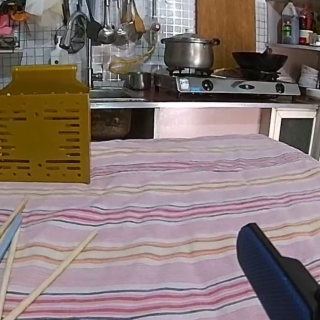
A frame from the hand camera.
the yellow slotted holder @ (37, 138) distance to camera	40.5 centimetres
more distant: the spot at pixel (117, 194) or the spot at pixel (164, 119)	the spot at pixel (164, 119)
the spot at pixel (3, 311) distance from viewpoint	18.9 centimetres
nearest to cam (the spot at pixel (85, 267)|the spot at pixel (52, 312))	the spot at pixel (52, 312)
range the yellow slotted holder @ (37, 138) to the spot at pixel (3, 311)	26.8 centimetres
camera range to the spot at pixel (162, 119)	125.5 centimetres
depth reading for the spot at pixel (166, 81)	142.2 centimetres
